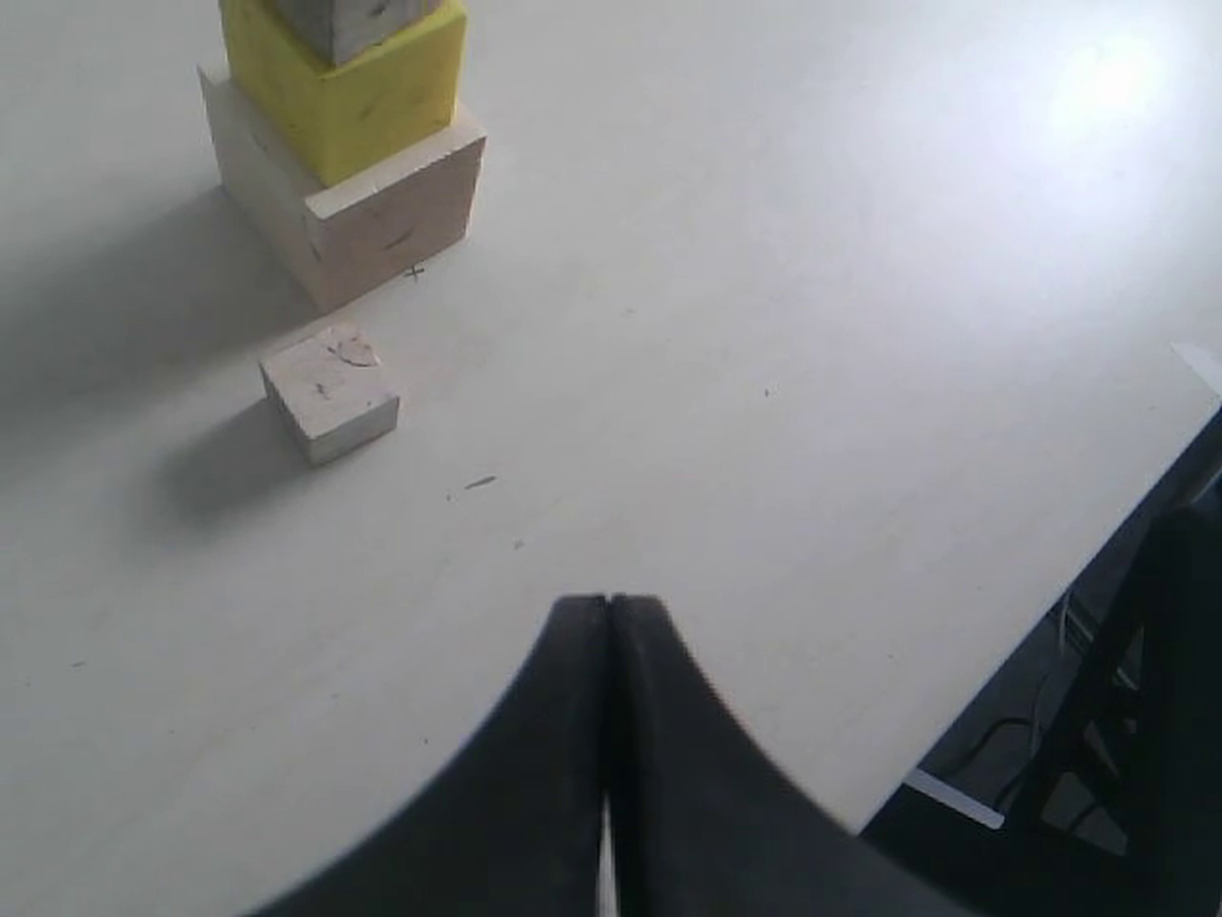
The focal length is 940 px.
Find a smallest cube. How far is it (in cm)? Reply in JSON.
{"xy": [329, 383], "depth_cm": 37.1}
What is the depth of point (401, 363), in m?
0.422
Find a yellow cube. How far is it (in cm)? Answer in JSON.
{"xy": [346, 115], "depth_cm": 32.6}
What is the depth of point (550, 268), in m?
0.458
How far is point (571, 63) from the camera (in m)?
0.505
